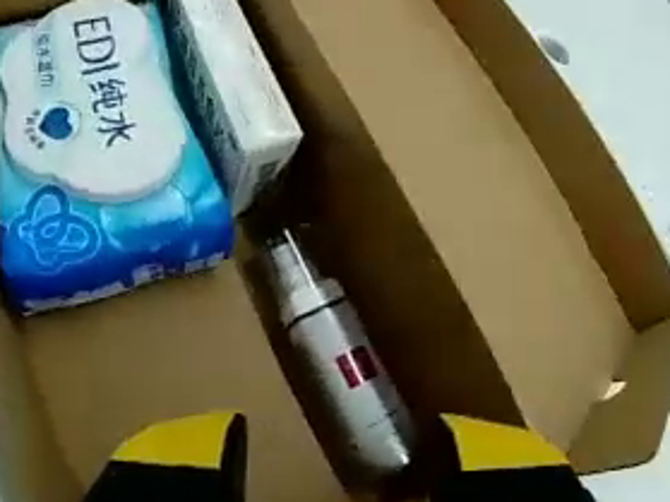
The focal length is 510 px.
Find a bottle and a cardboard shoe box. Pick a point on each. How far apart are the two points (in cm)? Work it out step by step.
Bottle: pixel (320, 320), depth ≈ 21.4 cm
Cardboard shoe box: pixel (498, 255), depth ≈ 19.9 cm
Difference across the image ≈ 7.9 cm
Depth difference = 21.4 - 19.9 = 1.5 cm
Straight-line distance = √(difference across the image² + depth difference²) = √(7.9² + 1.5²) = 8.0 cm
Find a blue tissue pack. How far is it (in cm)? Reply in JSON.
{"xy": [106, 193], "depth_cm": 17.8}
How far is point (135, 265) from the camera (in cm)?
19.4
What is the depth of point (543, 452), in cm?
8.5
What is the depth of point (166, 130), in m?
0.20
